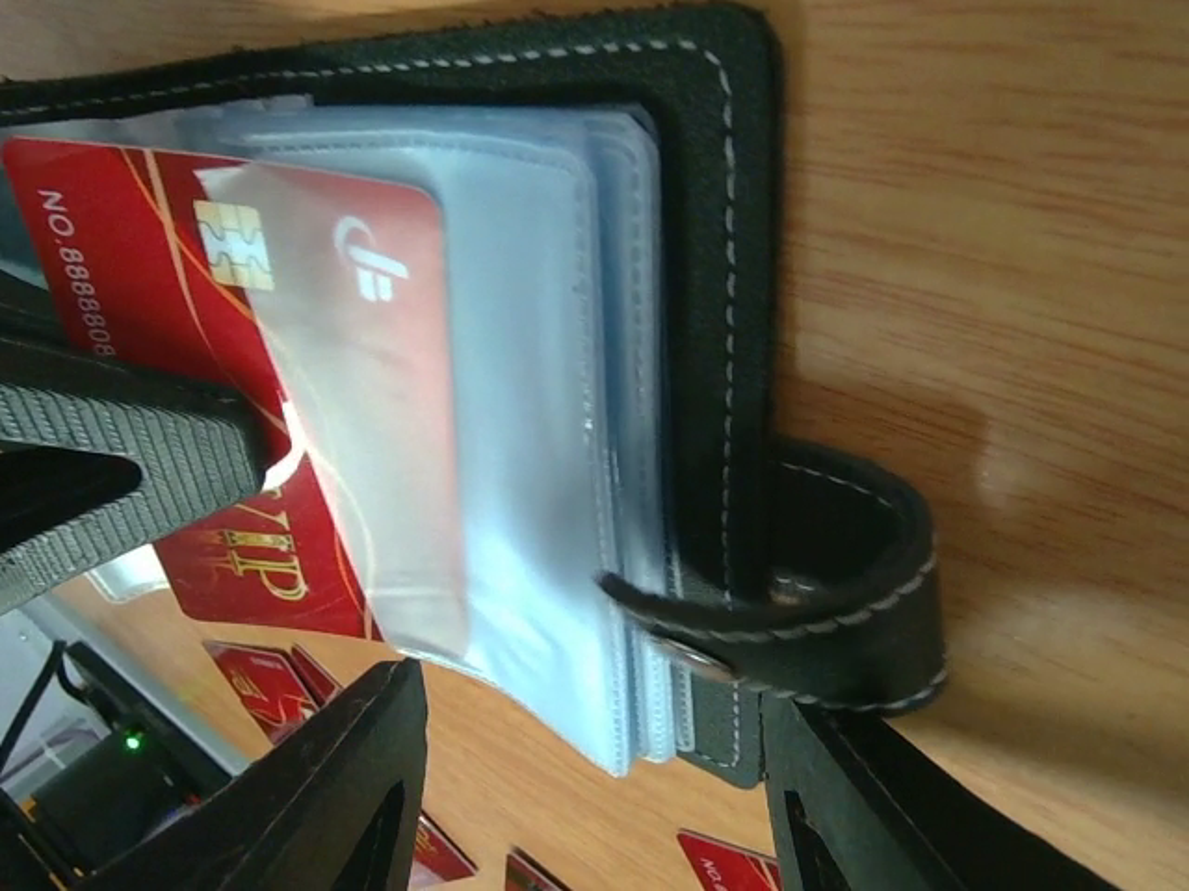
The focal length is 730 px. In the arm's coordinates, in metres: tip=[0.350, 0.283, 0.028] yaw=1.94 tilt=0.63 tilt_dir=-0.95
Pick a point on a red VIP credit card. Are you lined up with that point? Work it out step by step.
Red VIP credit card: pixel (155, 264)
Where the gripper would land if lowered vertically: (617, 671)
Error right in the image ≈ -0.063 m
Error up in the image ≈ 0.049 m
Image right, in the arm's axes = (cos(yaw), sin(yaw)) = (cos(1.94), sin(1.94)) = (-0.361, 0.933)
Image up, in the arm's axes = (-sin(yaw), cos(yaw)) = (-0.933, -0.361)
Move = error right * image right + error up * image up = -0.063 * (-0.361, 0.933) + 0.049 * (-0.933, -0.361) = (-0.023, -0.076) m
Goal = tip + move = (0.350, 0.283) + (-0.023, -0.076) = (0.327, 0.207) m
Length of the move = sqrt((-0.023)^2 + (-0.076)^2) = 0.079 m
Lined up (within 0.02 m)? 0.079 >= 0.02, so no
